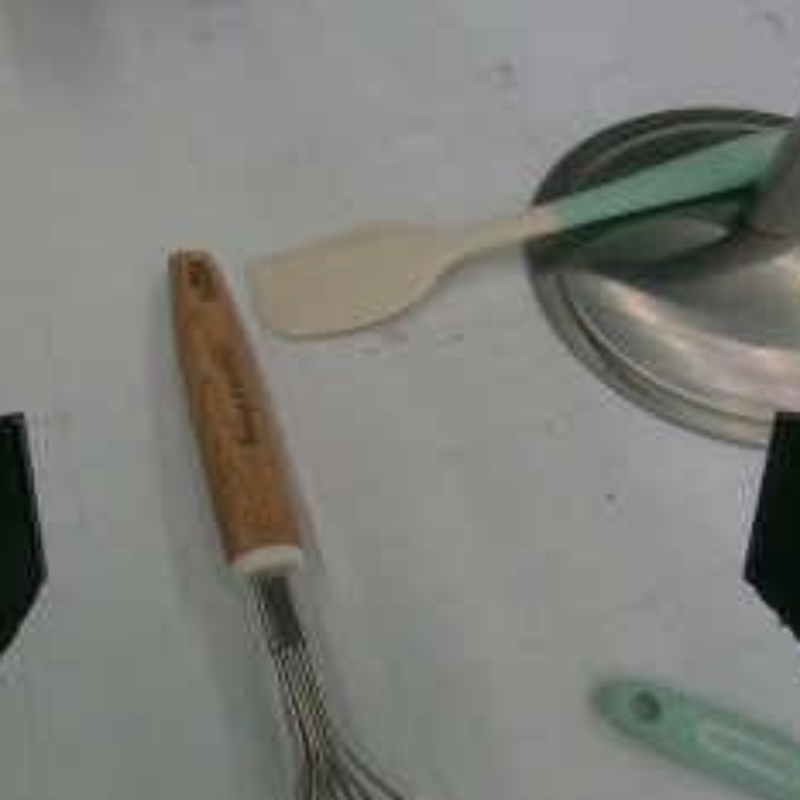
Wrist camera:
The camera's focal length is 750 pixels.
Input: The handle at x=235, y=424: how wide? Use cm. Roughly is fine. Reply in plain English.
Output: To fit around the handle at x=235, y=424, the fingers should spread 2 cm.
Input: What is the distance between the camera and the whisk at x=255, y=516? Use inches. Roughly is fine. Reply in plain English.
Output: From the viewpoint of this photo, the whisk at x=255, y=516 is 8 in away.
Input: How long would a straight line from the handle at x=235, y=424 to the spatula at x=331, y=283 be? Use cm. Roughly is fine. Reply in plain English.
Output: In the real scene, the handle at x=235, y=424 and the spatula at x=331, y=283 are separated by 7 cm, point to point.
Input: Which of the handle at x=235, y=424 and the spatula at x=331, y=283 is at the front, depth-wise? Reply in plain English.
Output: Comparing how far the handle at x=235, y=424 and the spatula at x=331, y=283 are from the camera, the nearer is the handle.
